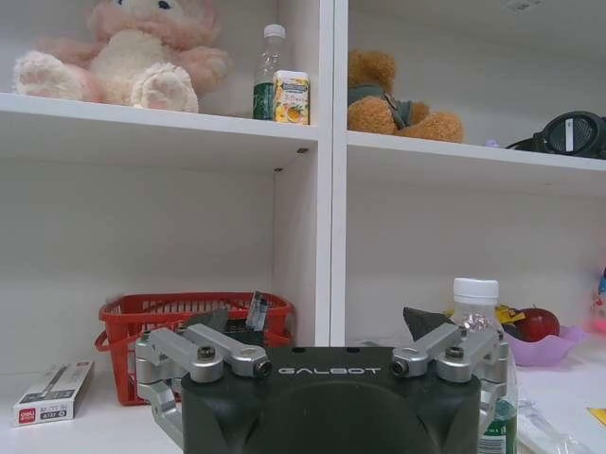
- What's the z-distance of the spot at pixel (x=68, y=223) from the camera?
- 0.577 meters
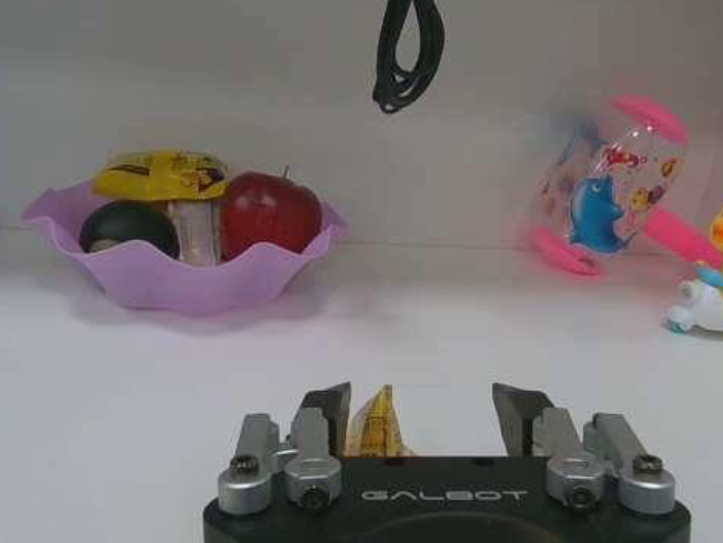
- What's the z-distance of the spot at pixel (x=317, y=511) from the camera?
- 0.125 meters
